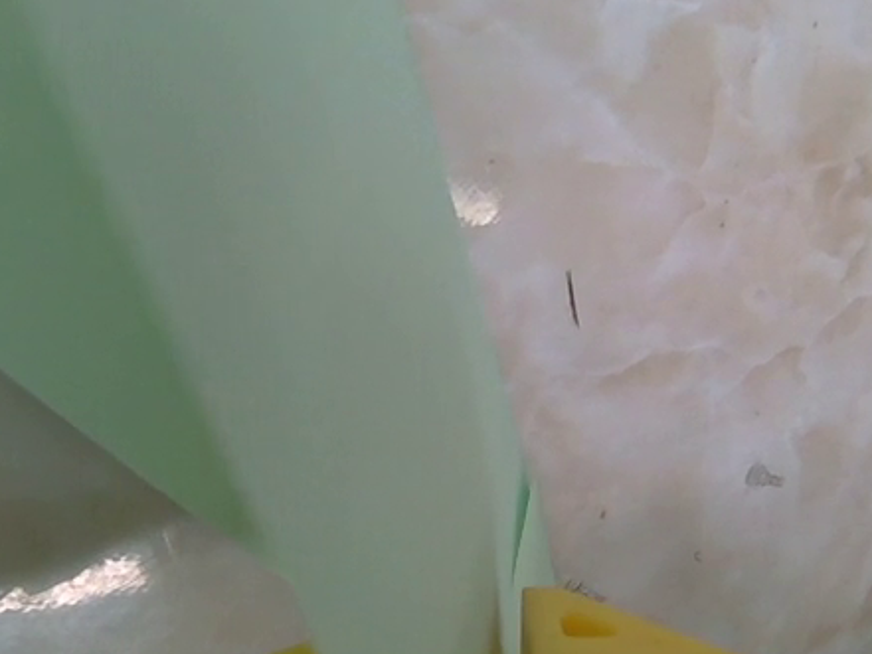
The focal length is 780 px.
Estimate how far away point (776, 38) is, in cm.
14.8
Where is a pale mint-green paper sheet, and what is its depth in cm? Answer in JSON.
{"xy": [236, 129], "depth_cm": 9.7}
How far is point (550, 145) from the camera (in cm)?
12.6
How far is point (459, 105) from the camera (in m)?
0.116
